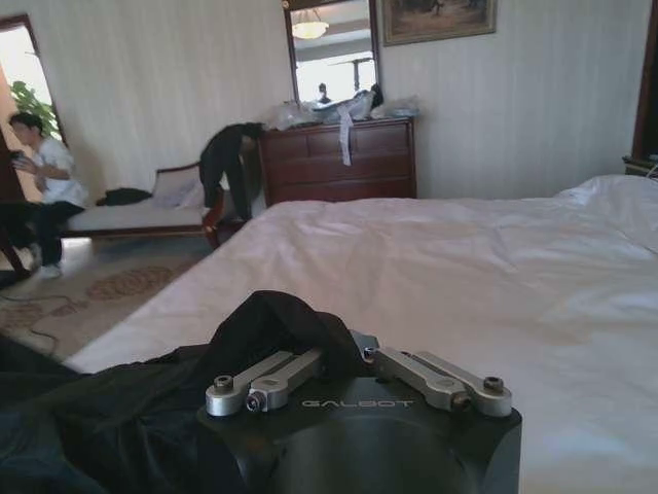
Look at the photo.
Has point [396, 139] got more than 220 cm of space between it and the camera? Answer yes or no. Yes.
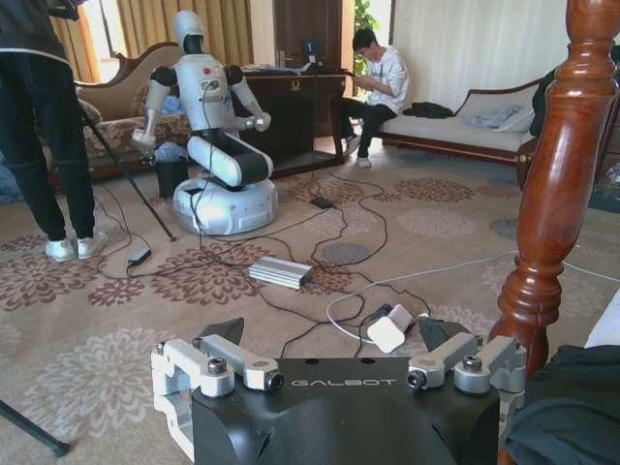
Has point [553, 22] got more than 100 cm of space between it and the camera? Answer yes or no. Yes.
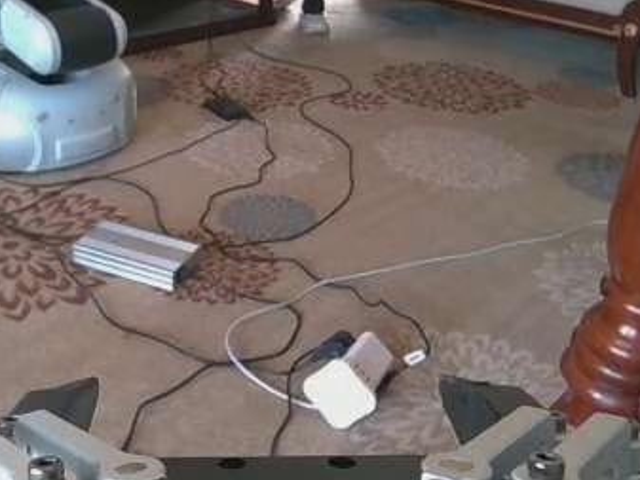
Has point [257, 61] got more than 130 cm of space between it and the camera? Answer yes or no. Yes.
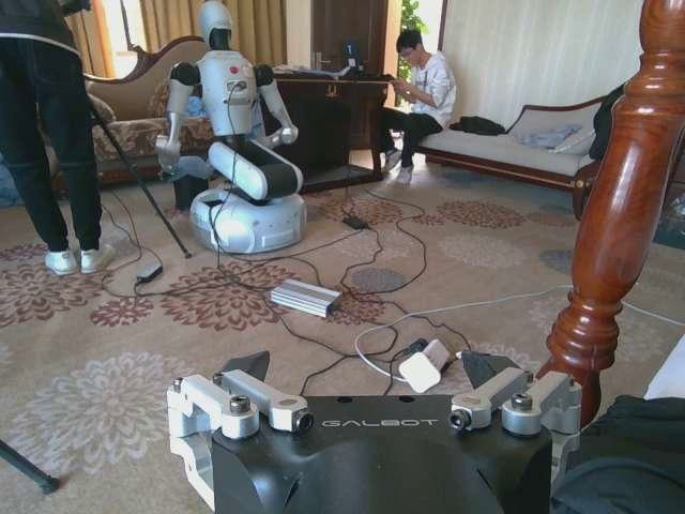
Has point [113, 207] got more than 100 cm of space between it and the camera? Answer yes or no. Yes.
